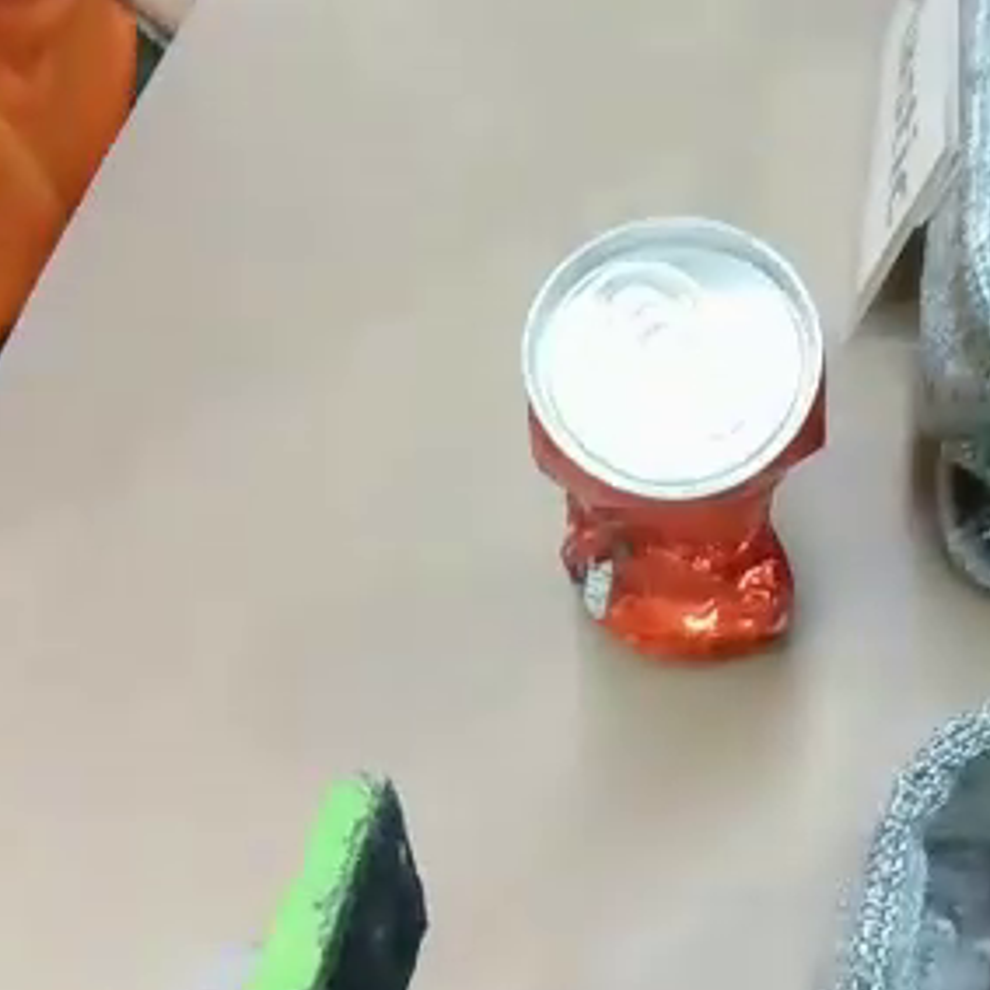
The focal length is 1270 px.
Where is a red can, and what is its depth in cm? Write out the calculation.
Location: (673, 344)
Edge pixels: (533, 437), (823, 437)
Size in pixels = 823 - 533 = 290 px
Physical size ~ 5.1 cm
Depth = focal length * physical size / size in pixels = 1270 * 5.1 / 290 = 22.3 cm
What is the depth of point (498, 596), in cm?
33.3
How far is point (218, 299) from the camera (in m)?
0.42
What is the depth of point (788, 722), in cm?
29.8
